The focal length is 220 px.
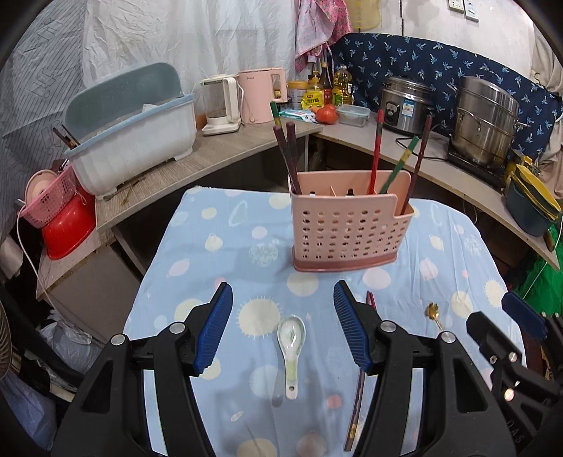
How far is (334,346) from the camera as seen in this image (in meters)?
0.25

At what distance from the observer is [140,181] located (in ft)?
1.64

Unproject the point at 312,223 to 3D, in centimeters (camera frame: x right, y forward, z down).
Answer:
(4.1, 28.1, -0.7)

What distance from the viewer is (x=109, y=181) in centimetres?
42.8

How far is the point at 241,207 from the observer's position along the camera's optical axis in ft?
1.51

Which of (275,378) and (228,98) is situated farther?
(228,98)

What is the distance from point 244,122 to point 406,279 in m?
0.80

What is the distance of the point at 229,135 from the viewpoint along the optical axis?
709 millimetres

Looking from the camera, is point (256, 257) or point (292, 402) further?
point (256, 257)

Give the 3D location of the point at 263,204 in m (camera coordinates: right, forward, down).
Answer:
(-0.039, 0.461, -0.051)

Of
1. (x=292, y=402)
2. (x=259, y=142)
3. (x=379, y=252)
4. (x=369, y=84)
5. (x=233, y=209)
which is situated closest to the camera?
(x=292, y=402)

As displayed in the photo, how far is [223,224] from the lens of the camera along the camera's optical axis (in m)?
0.43

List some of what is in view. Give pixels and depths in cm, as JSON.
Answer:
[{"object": "table", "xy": [218, 246], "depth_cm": 38.9}, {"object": "pink caddy", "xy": [347, 229], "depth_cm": 28.8}, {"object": "ceramic spoon", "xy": [291, 346], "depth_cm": 25.1}]

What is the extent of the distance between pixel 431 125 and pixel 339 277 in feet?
3.73

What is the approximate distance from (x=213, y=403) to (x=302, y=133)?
30.21 inches

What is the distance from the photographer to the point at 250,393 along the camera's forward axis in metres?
0.21

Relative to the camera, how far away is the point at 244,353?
24.9 cm

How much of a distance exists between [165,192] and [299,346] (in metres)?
0.44
